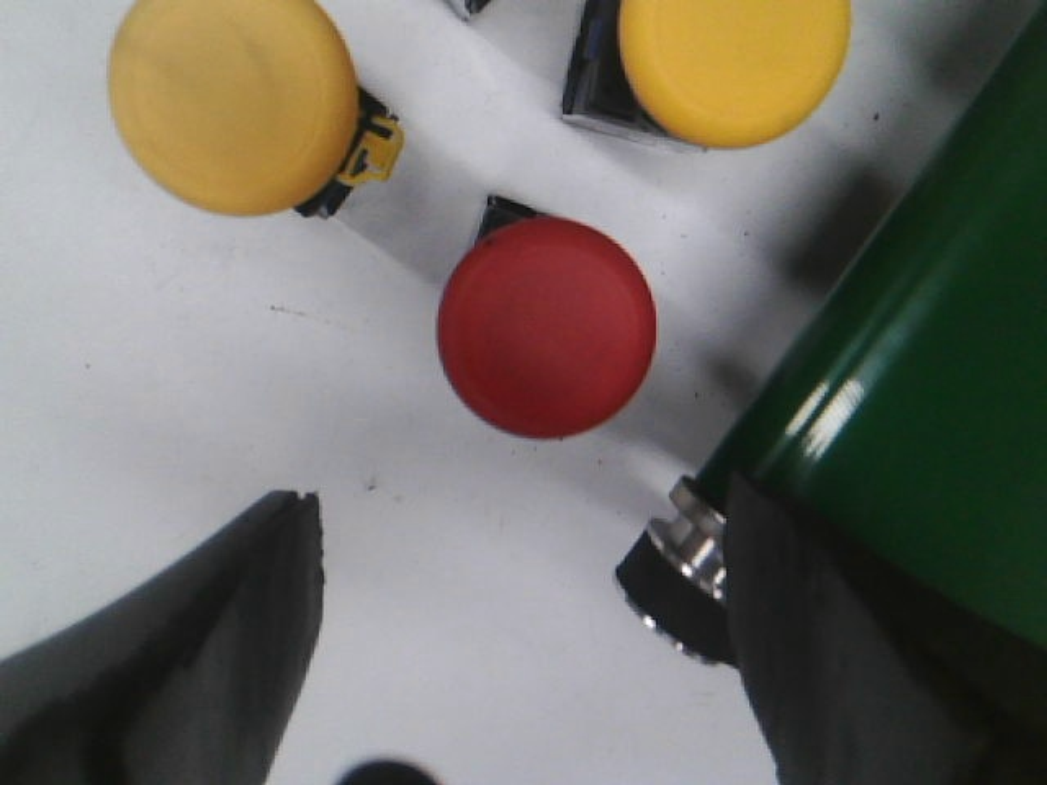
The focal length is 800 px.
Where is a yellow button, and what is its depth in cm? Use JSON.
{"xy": [234, 98], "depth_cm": 12.6}
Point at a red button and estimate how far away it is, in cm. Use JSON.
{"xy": [547, 327], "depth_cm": 13.8}
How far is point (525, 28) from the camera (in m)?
0.199
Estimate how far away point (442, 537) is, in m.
0.223
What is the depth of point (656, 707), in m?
0.241
